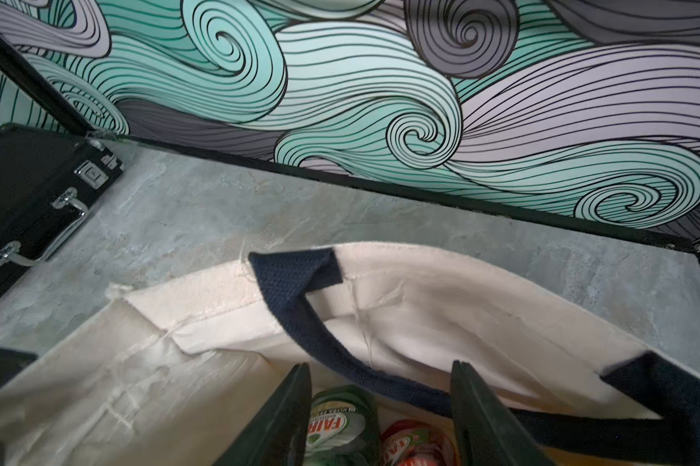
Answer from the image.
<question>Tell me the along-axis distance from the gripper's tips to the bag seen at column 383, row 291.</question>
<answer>2.4 in</answer>
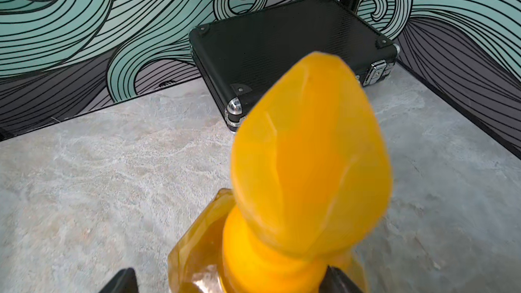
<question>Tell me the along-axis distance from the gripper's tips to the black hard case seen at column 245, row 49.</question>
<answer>14.7 in</answer>
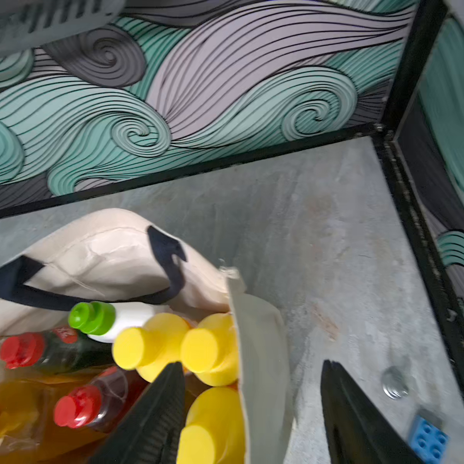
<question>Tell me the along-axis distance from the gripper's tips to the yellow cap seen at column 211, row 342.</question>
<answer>2.6 in</answer>
